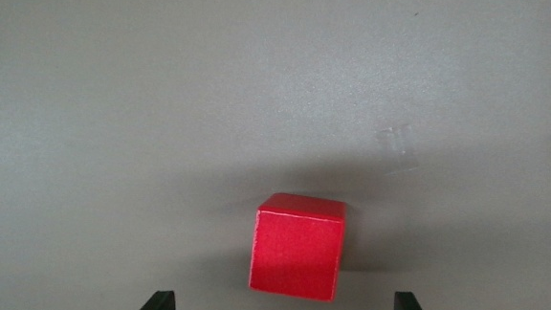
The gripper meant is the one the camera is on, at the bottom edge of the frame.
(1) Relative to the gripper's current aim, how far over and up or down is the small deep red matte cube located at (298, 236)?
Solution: Right: 0.5 cm and up: 1.6 cm
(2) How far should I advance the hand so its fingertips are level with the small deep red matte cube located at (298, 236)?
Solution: 4.2 cm
